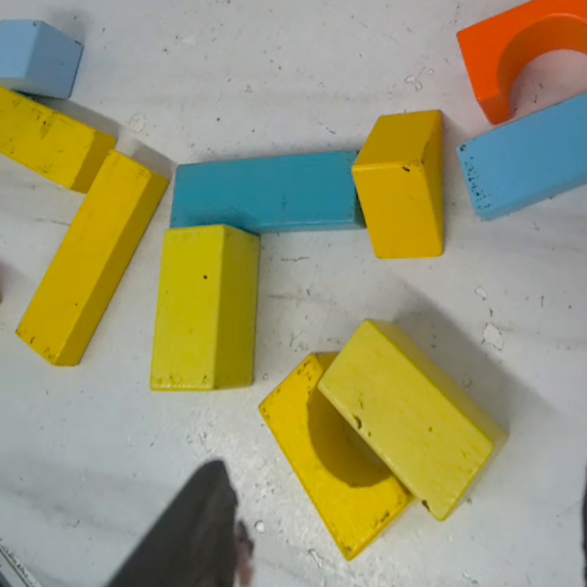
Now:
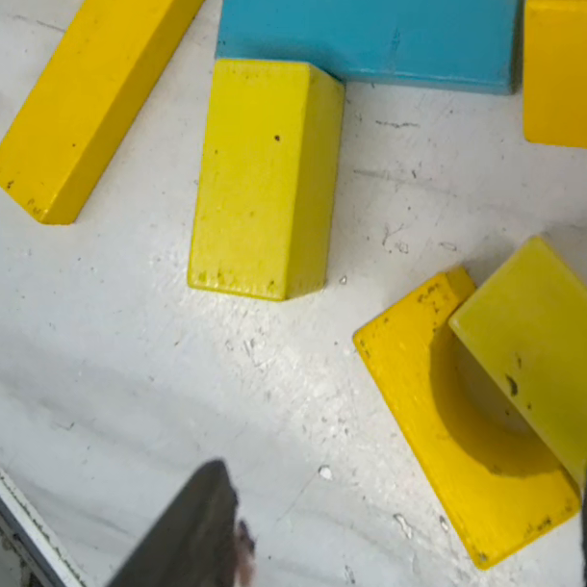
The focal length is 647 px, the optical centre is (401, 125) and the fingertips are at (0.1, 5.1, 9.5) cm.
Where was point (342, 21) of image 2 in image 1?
[248, 193]
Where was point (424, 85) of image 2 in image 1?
[308, 229]
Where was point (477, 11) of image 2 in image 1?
[334, 175]
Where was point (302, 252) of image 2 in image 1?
[227, 354]
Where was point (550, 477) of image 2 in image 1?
[387, 482]
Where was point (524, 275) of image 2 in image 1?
[361, 344]
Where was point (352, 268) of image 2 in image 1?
[271, 367]
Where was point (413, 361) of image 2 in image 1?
[296, 416]
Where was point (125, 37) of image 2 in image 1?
[111, 223]
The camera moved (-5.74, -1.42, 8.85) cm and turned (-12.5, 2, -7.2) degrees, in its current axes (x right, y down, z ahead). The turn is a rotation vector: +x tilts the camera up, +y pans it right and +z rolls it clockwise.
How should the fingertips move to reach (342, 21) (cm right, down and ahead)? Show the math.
Match in image 1: (248, 193)
Lens distortion: small
Corrected for the turn = (248, 193) rotated by (12.5, -2, 7.2) degrees = (225, 30)
Shift in x = 225 - 342 = -117 px
Pixels from centre = 225 - 401 = -176 px
Depth = (focal length * move right - pixels from centre * move ahead) / shift = (647 * (-5.74) - (-176) * 8.85) / (-117) = (-3713.78 - (-1557.6)) / (-117) = -2156.18 / (-117) = 18.4 cm
Right of the camera ≈ -1.7 cm
Down from the camera ≈ -2.8 cm
Offset = (right, down, depth) - fingertips = (-1.7, -2.8, 18.4) - (0.1, 5.1, 9.5) = (-1.8, -7.9, 8.9) cm
Would the fingertips close on that exact spot? no
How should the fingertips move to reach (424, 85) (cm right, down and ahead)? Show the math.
Match in image 1: (308, 229)
Lens distortion: small
Corrected for the turn = (308, 229) rotated by (12.5, -2, 7.2) degrees = (282, 74)
Shift in x = 282 - 424 = -142 px
Pixels from centre = 282 - 401 = -119 px
Depth = (focal length * move right - pixels from centre * move ahead) / shift = (647 * (-5.74) - (-119) * 8.85) / (-142) = (-3713.78 - (-1053.15)) / (-142) = -2660.63 / (-142) = 18.7 cm
Right of the camera = (x - centre x) * depth / focal length = (424 - 401) * 18.7 / 647 = 0.7 cm
Down from the camera = (y - centre y) * depth / focal length = (85 - 125) * 18.7 / 647 = -1.2 cm
Offset = (right, down, depth) - fingertips = (0.7, -1.2, 18.7) - (0.1, 5.1, 9.5) = (0.6, -6.3, 9.2) cm
Would the fingertips close on that exact spot? no
